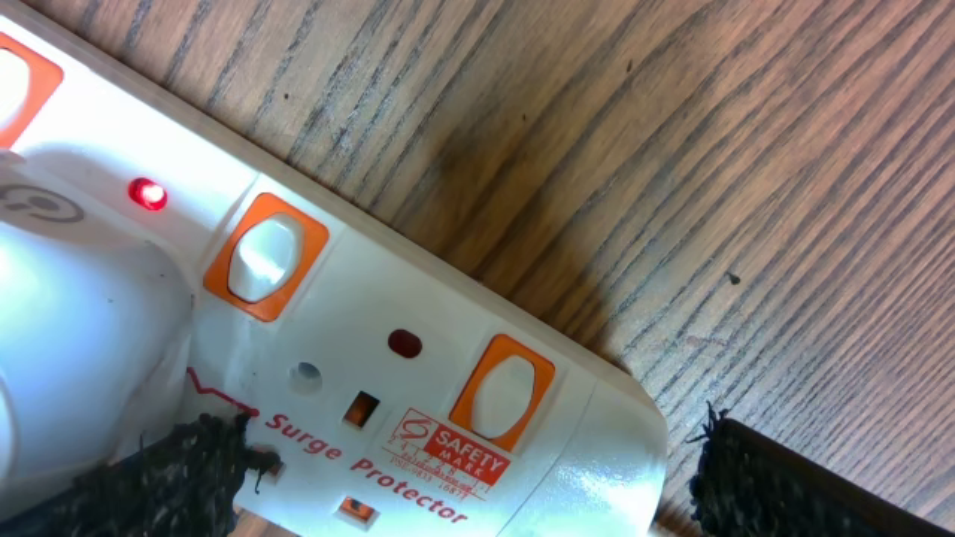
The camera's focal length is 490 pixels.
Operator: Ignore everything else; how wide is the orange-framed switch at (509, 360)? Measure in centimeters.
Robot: ~1.6 centimeters
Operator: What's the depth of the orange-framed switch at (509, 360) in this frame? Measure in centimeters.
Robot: ~10.2 centimeters
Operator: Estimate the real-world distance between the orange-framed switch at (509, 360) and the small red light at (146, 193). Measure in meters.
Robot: ~0.077 meters
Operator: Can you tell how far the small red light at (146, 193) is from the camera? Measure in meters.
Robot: ~0.089 meters
